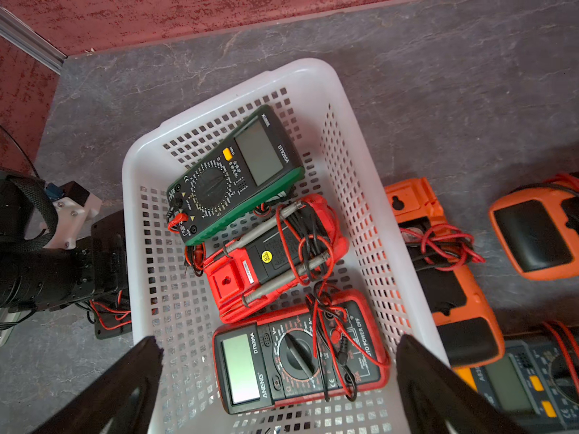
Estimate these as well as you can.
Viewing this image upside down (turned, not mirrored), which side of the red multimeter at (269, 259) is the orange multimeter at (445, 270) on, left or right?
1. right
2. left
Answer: 2. left
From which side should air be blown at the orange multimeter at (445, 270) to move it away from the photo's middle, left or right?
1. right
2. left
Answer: 2. left
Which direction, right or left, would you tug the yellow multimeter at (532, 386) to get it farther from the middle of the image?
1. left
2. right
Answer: 2. right
